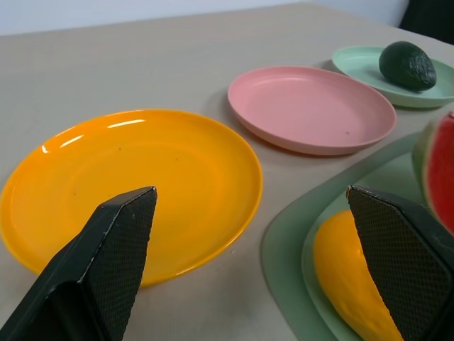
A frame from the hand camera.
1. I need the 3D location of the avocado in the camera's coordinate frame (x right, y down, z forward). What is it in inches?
(9.8, -5.8, 15.1)
